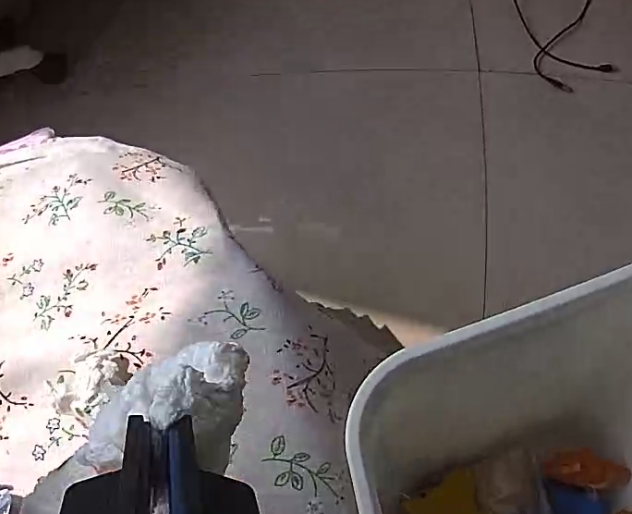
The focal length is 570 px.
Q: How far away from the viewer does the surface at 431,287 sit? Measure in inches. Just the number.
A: 23.2
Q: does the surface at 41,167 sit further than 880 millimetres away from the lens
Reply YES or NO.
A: NO.
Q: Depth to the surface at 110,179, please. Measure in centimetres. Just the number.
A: 38.8
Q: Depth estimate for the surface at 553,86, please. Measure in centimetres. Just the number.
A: 70.2
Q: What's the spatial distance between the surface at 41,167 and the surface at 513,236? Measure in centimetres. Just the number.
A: 47.5
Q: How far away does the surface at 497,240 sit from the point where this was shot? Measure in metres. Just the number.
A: 0.602
